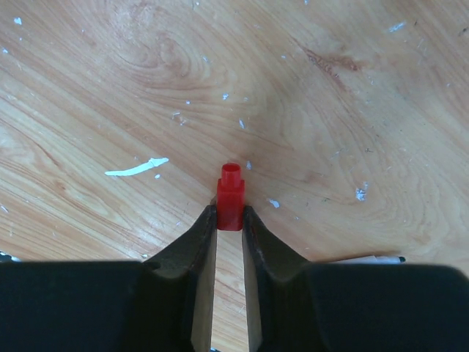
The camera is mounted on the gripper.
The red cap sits thirteen centimetres from the camera.
